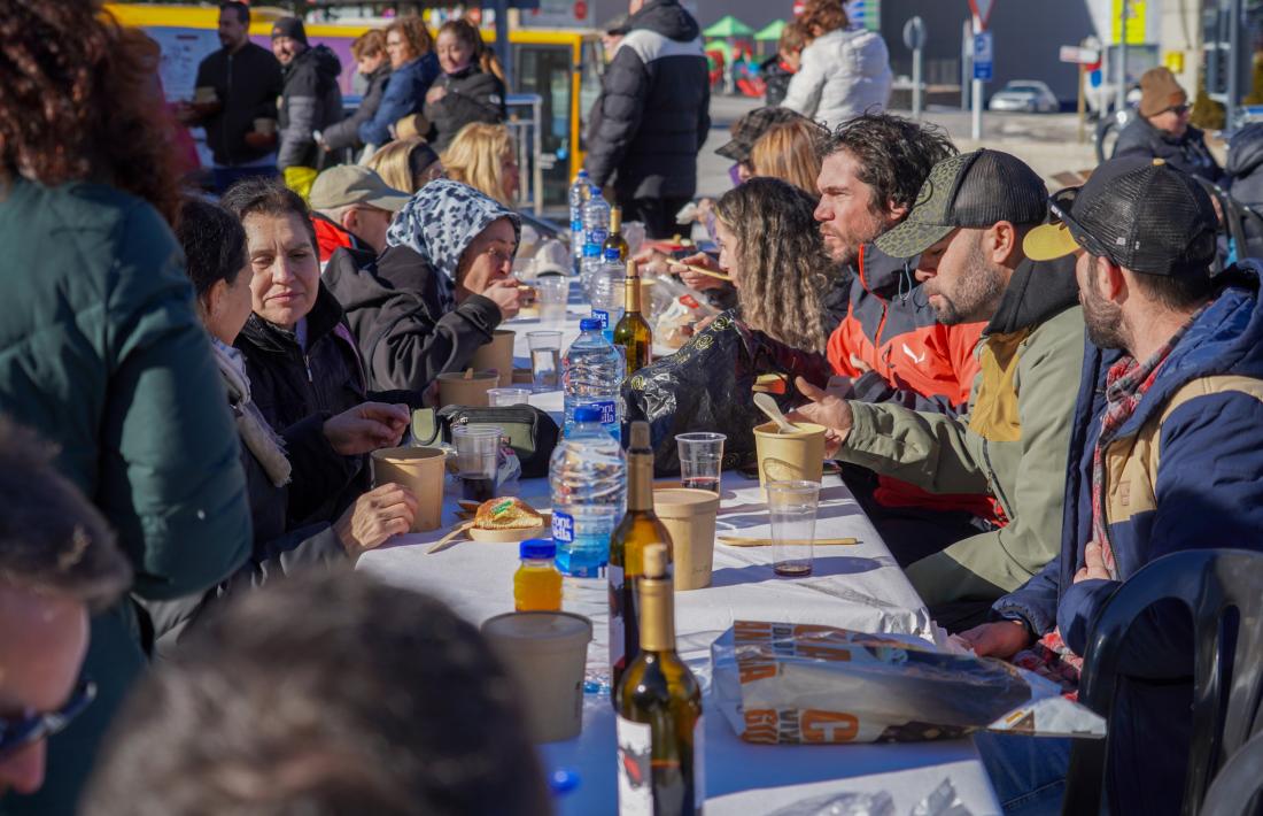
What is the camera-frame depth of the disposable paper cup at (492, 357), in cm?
440.2
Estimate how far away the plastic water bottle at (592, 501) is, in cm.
236.3
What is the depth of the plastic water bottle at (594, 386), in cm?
356.6
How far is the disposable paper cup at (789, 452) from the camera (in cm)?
286.7
